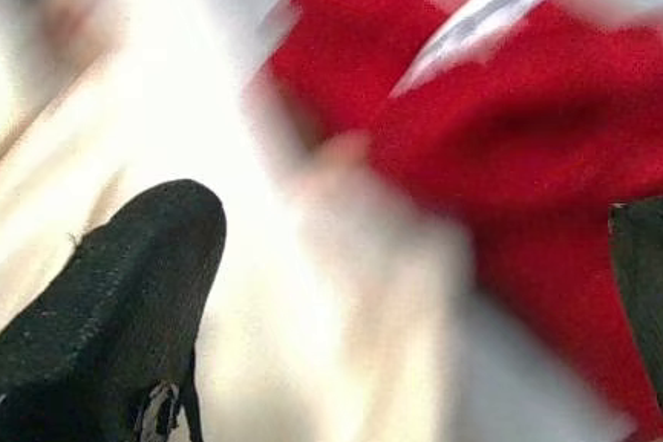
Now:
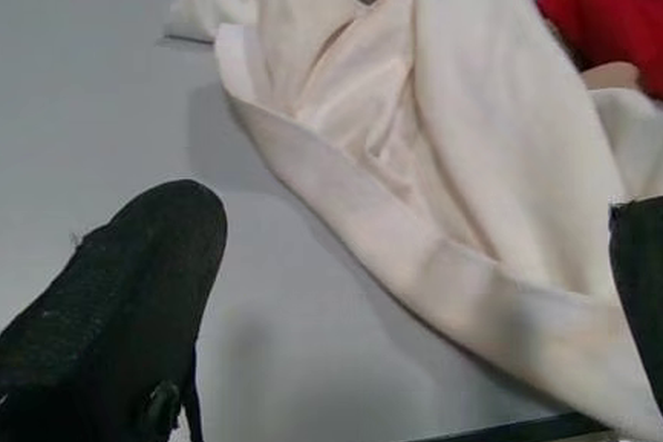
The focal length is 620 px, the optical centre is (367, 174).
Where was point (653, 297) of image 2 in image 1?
on the gripper
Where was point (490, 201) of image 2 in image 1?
hidden
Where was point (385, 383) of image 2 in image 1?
out of view
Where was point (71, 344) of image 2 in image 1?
on the gripper
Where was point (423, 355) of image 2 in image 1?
out of view
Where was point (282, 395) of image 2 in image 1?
out of view
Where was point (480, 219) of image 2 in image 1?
hidden
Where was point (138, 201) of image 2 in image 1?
on the gripper
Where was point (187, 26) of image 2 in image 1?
out of view
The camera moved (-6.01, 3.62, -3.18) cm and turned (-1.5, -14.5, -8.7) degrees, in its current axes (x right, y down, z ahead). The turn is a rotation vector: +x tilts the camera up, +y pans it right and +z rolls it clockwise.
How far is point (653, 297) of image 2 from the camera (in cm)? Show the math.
Same point in image 1: it moves with the camera, so can't triangulate
Depth by eye ≈ 8.7 cm
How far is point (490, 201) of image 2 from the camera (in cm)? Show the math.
Same point in image 1: hidden, so can't triangulate
Depth by eye ≈ 21.7 cm
